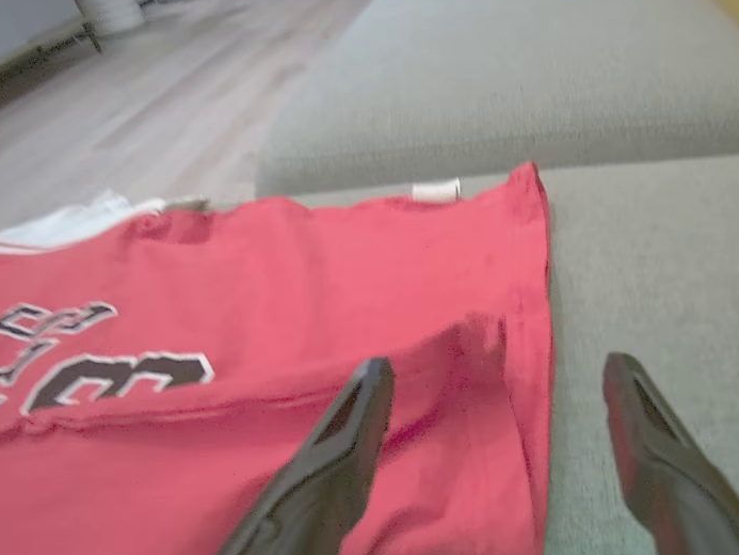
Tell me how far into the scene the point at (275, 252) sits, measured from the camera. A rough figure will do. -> about 30 cm
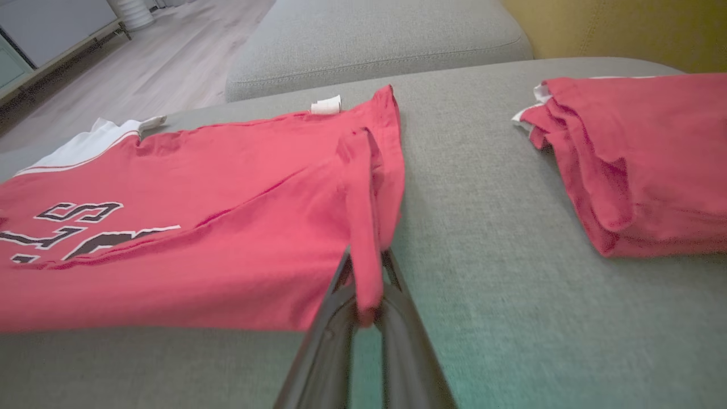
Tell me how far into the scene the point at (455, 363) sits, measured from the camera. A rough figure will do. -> about 13 cm
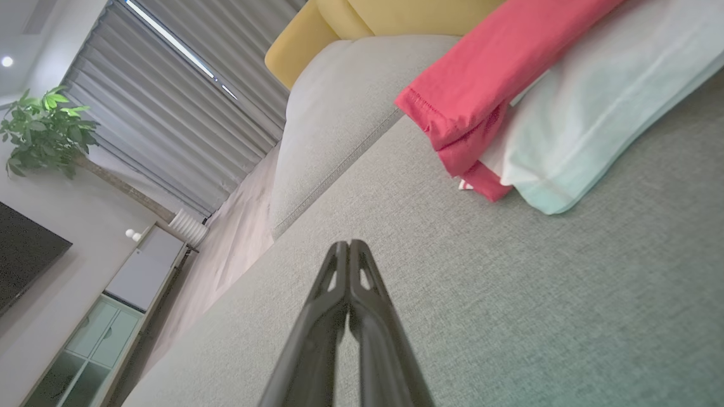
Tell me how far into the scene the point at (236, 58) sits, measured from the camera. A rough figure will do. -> about 327 cm
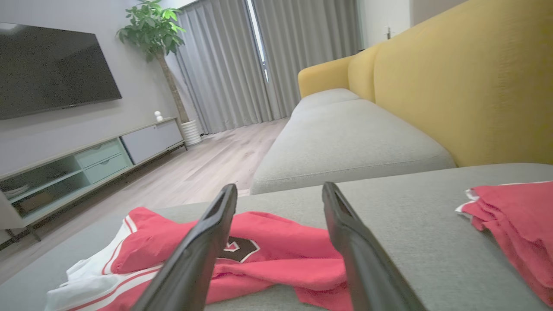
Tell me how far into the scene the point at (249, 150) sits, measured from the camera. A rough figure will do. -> about 225 cm
